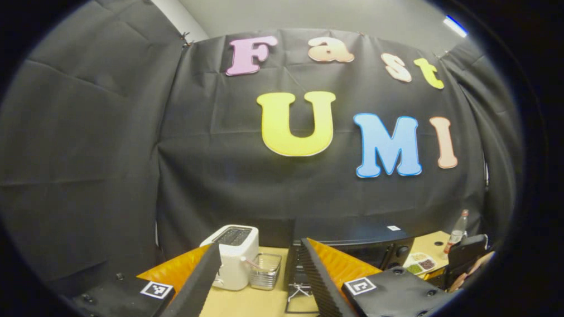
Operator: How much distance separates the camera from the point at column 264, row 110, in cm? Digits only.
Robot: 78.5
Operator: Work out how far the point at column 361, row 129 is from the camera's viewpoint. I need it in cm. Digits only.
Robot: 74.2
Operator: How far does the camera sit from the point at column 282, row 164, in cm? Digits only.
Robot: 73.8
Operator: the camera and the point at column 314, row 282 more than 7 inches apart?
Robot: no
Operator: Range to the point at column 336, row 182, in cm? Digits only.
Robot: 71.8
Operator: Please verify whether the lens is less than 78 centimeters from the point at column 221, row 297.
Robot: yes
